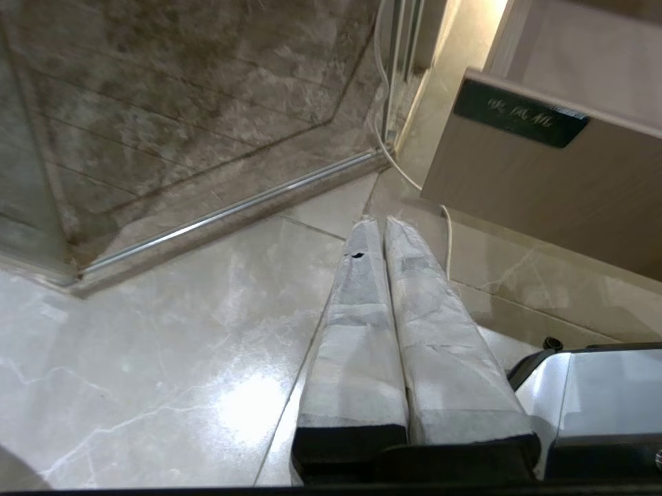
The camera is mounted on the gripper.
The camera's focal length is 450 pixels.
In this photo, of point [469, 238] and point [656, 171], the more distant one is point [469, 238].
Compared with the dark label at [520, 114], point [643, 59] is farther from the lens by 0.210 m.
Point [605, 295] has a depth from the camera of 0.732 m.
Point [103, 315] is at a depth of 0.727 m.
The range from the camera to point [163, 433] is 0.681 m.
Seen from the camera, point [275, 35] lies at a depth of 0.846 m.
